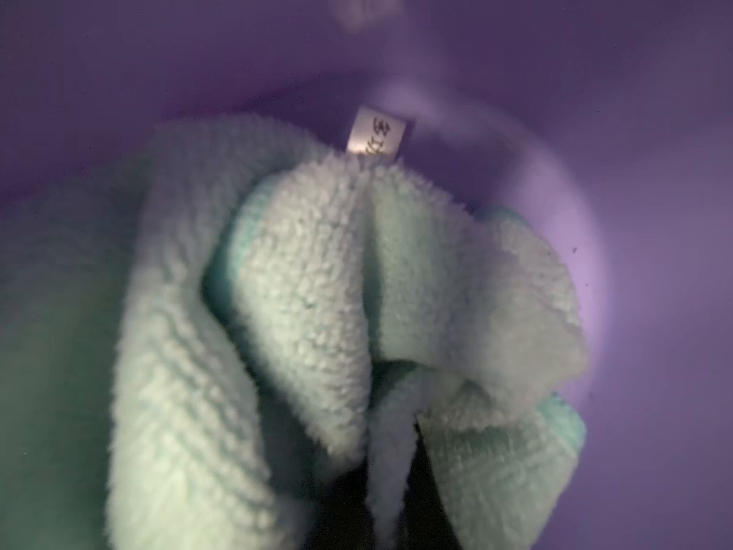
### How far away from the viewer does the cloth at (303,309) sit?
The cloth at (303,309) sits about 62 millimetres away.

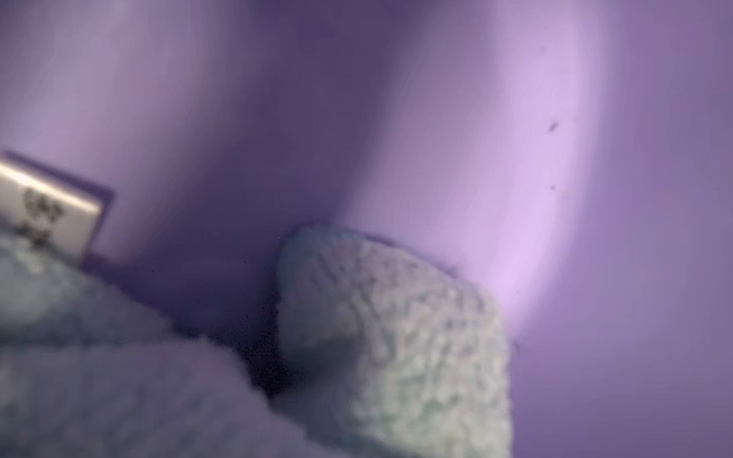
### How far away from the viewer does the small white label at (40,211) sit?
The small white label at (40,211) sits about 57 millimetres away.

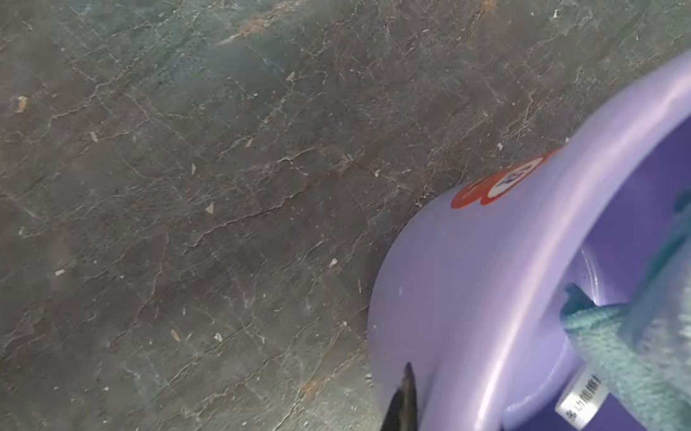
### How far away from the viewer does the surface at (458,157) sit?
The surface at (458,157) sits about 276 millimetres away.

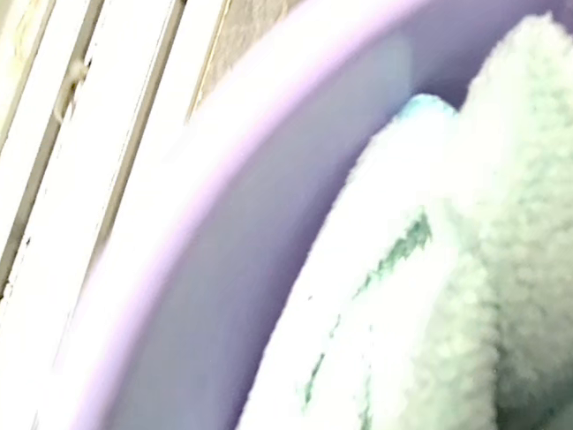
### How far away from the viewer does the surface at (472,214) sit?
The surface at (472,214) sits about 74 millimetres away.

